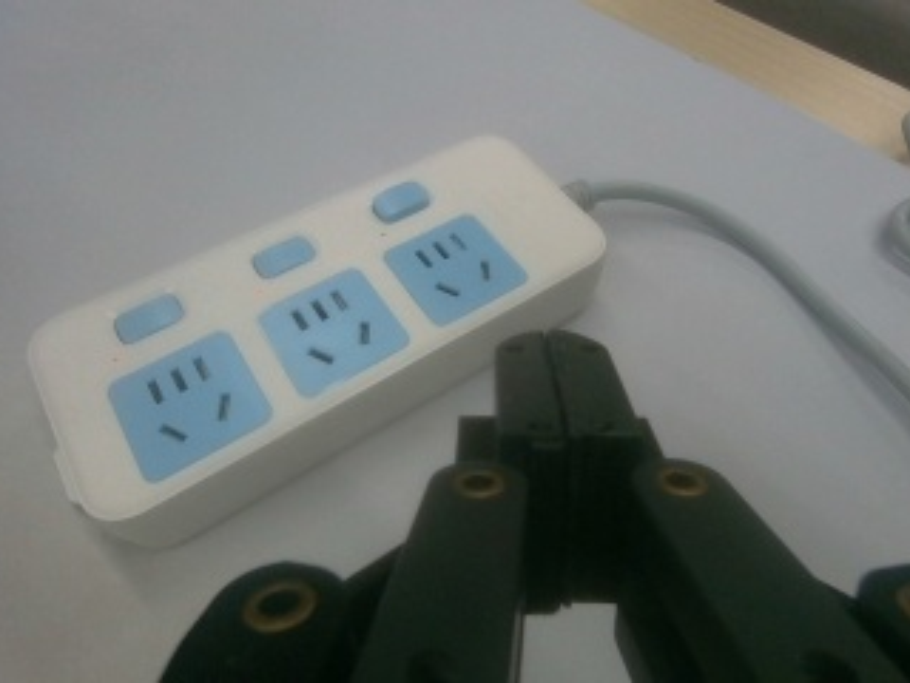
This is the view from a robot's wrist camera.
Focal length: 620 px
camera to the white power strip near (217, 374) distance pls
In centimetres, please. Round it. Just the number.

17

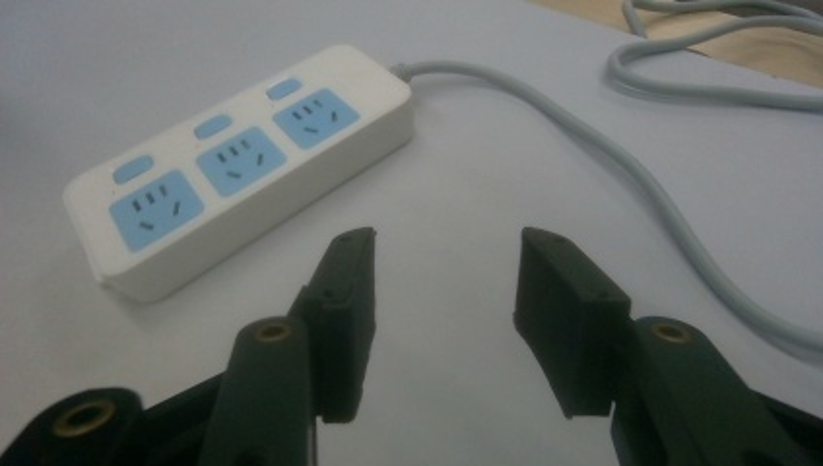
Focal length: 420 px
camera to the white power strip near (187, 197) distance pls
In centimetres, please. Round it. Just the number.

19

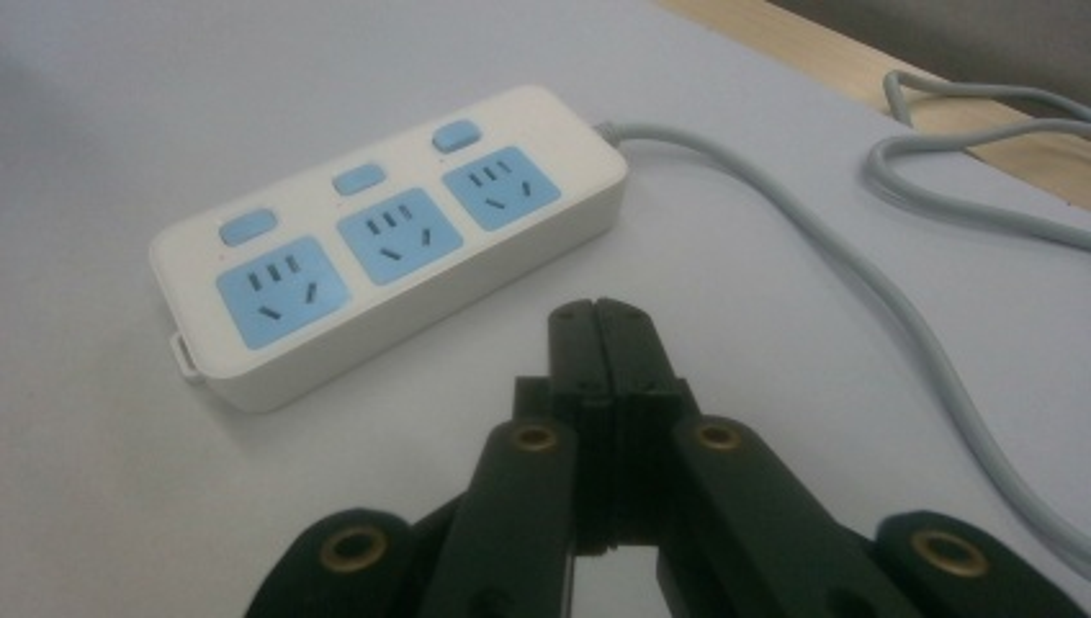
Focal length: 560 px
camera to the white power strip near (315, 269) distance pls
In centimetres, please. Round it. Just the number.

19

